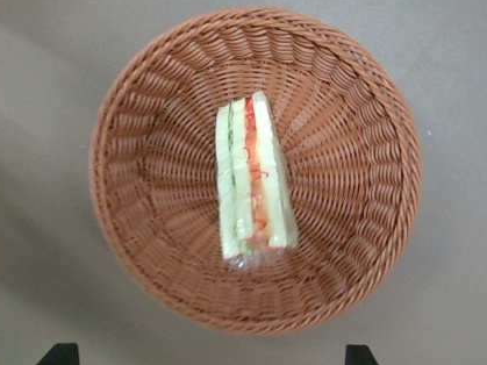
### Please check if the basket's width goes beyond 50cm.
No

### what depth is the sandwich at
35.7cm

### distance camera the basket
42.8cm

